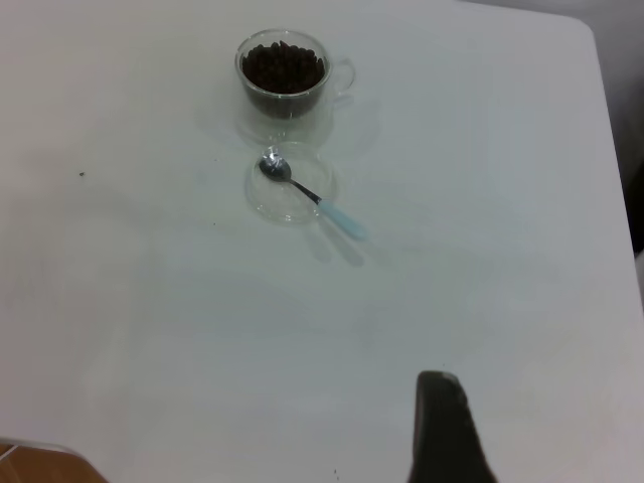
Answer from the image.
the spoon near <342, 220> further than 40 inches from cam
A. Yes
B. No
B.
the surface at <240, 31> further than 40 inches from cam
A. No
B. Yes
A.
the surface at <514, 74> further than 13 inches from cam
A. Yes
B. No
A.
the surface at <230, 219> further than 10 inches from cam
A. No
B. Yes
B.
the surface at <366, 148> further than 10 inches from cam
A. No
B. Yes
B.
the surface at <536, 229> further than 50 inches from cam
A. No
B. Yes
A.
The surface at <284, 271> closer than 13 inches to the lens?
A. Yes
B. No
B.
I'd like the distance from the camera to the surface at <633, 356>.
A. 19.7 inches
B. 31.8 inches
A.
